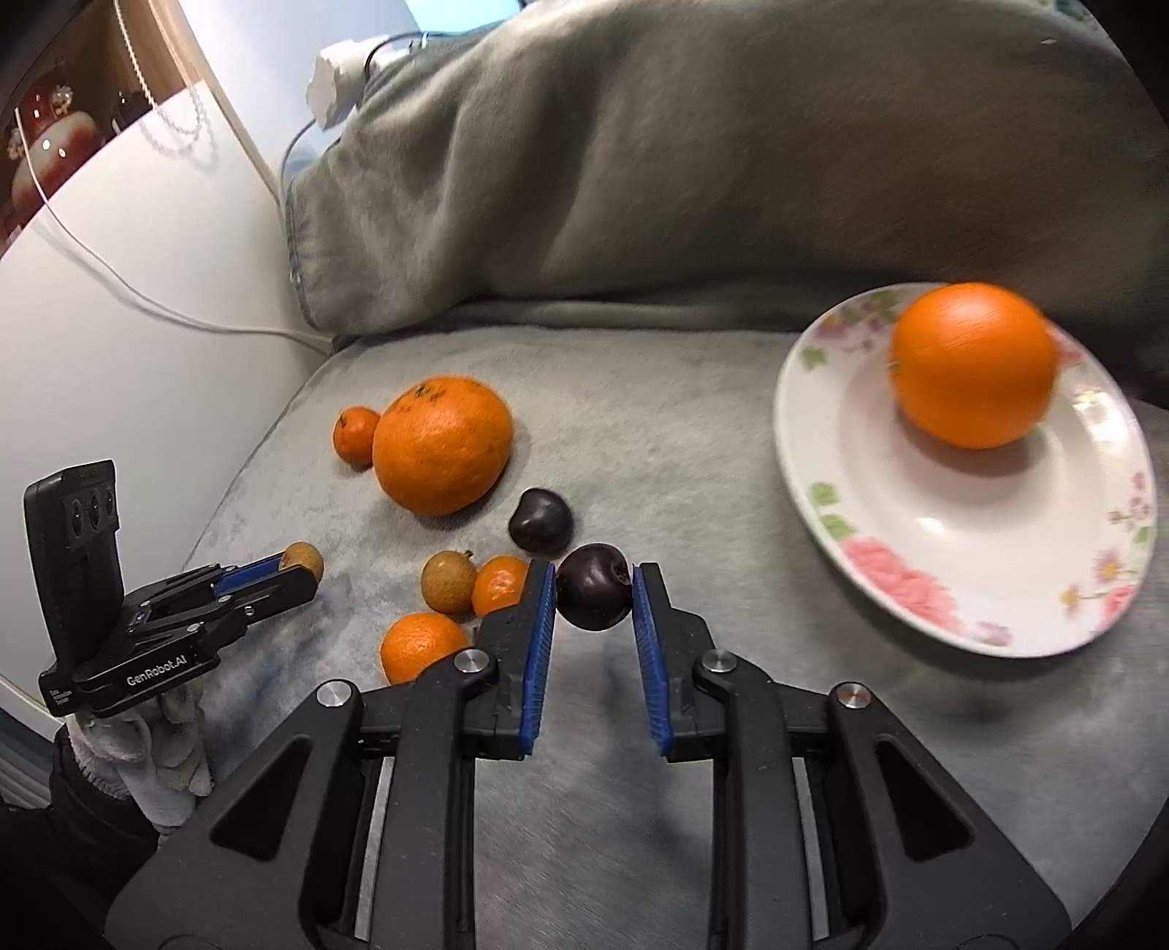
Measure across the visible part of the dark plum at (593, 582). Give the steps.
True size ≈ 2.4 cm
Opposite edges: (591, 544), (596, 630)
Size in pixels = √((596 − 591)² + (630 − 544)²) = 86 px
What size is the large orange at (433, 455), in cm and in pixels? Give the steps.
True size ≈ 7.0 cm
Opposite edges: (401, 504), (482, 384)
Size in pixels = √((482 − 401)² + (504 − 384)²) = 145 px
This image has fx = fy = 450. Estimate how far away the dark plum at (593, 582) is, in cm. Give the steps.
Depth = focal length × true size ÷ size in pixels = 450 × 2.4 ÷ 86 = 12.6 cm
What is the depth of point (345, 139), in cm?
23.7
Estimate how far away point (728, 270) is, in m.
0.218
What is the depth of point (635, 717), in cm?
13.4
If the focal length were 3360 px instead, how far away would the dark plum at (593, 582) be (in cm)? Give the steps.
Depth = focal length × true size ÷ size in pixels = 3360 × 2.4 ÷ 86 = 93.8 cm
